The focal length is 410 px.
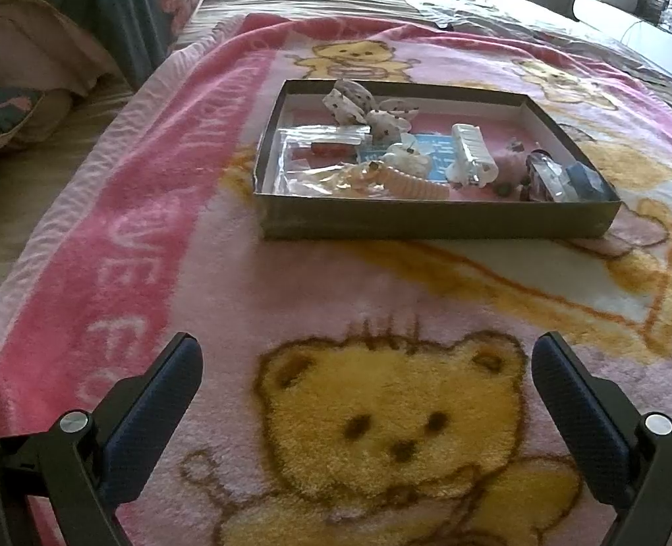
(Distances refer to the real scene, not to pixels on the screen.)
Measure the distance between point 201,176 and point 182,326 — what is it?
16.7 centimetres

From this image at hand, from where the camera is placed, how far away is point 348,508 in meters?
0.164

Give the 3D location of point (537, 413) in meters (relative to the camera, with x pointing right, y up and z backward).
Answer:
(0.106, -0.079, -0.190)

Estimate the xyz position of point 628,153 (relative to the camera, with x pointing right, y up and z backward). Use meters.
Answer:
(0.393, 0.151, -0.426)

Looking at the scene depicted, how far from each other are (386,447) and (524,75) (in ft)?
2.159

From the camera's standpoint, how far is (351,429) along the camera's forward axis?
19.0cm

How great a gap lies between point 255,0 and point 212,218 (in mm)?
972

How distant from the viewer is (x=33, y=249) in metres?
0.261

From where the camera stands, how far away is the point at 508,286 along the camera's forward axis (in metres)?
0.262

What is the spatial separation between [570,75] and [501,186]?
1.712 feet

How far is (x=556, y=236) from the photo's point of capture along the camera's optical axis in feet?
0.981

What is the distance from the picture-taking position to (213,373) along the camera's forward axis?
21.2 cm

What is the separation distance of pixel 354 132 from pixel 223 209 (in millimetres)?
143

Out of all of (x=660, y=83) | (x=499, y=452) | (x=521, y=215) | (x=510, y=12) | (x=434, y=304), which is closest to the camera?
(x=499, y=452)

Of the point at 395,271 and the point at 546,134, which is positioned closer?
the point at 395,271

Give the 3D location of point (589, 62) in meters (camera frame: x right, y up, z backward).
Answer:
(0.593, 0.479, -0.718)

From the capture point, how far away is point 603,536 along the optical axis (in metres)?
0.146

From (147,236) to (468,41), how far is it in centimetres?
68.4

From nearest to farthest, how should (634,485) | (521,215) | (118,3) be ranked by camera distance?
(634,485) → (521,215) → (118,3)

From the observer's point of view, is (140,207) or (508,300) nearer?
(508,300)

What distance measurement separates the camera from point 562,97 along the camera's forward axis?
53.3 centimetres

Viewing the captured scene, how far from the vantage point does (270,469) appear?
0.578ft

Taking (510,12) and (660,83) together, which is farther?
(510,12)
